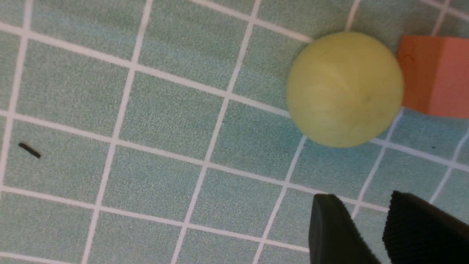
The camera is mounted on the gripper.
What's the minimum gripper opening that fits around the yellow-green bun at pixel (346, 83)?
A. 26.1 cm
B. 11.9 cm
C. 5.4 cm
C
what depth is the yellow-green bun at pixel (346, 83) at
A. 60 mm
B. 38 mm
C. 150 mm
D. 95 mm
C
